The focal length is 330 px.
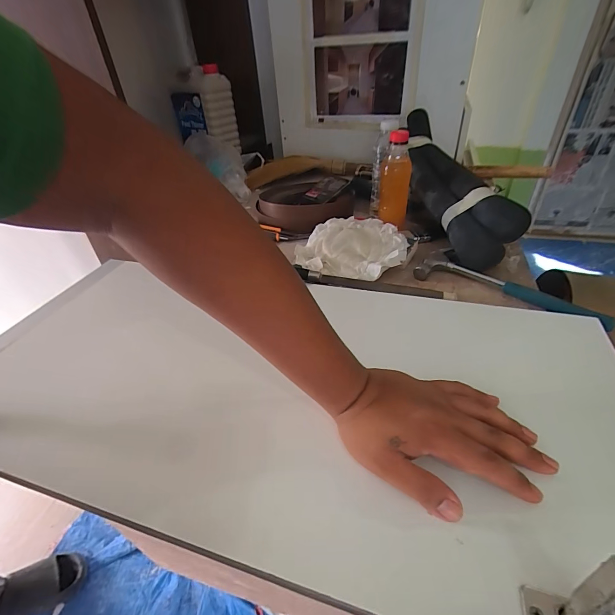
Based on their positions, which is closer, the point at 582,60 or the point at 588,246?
the point at 582,60

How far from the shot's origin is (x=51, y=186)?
17.5 cm

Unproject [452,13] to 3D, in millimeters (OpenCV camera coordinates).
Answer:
(340, -691, 787)

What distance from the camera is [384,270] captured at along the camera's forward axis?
1.728 ft

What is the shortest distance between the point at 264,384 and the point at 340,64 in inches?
36.25

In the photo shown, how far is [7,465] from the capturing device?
30.7 cm

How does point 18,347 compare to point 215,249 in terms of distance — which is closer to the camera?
point 215,249

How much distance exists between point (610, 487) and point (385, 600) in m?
0.200

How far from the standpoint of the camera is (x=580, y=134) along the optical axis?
1.741 m

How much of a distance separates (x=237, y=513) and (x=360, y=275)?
367 mm

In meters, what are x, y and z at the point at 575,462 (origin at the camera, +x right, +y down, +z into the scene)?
(0.222, 0.128, 0.277)

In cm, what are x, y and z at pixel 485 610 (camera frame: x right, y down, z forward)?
(11.1, 18.9, 20.9)

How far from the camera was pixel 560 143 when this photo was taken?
1.791 meters

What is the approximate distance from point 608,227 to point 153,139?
265.2 cm

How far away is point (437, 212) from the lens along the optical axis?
0.562 m

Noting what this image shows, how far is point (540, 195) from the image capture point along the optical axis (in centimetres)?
197.5

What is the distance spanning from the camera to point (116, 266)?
579 mm

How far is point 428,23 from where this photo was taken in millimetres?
816

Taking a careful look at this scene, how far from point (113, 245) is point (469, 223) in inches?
32.68

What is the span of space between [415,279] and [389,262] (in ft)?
0.161

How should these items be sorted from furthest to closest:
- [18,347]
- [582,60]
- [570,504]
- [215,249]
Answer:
1. [582,60]
2. [18,347]
3. [570,504]
4. [215,249]

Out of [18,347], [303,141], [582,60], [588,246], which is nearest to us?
[18,347]

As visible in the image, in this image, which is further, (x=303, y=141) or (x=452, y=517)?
(x=303, y=141)
